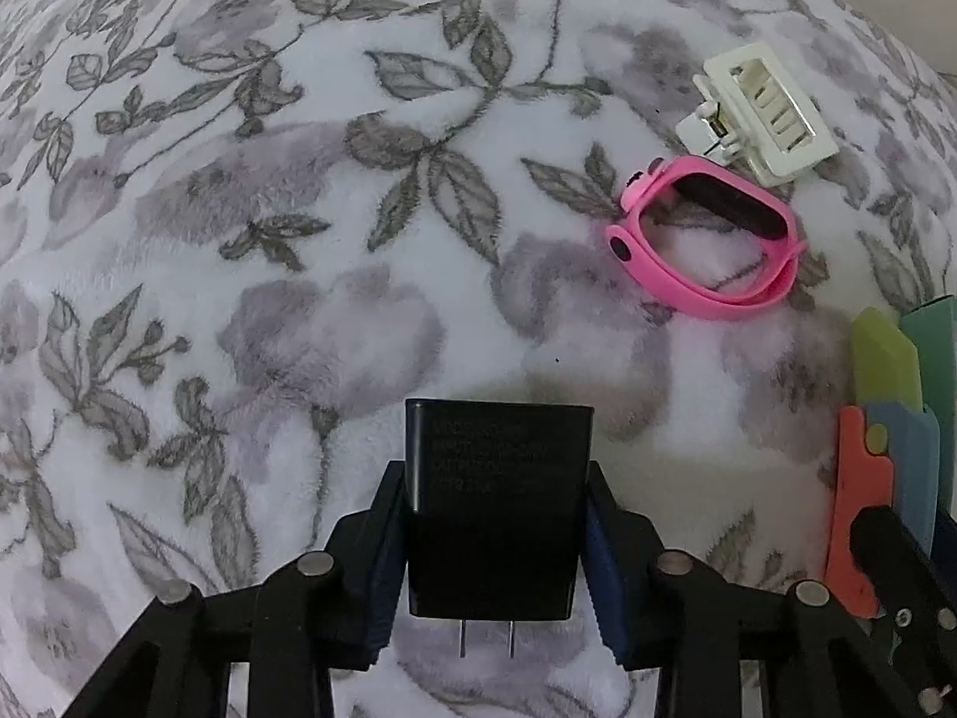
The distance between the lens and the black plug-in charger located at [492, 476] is 9.7 centimeters.
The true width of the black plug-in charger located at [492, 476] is 3.7 centimeters.
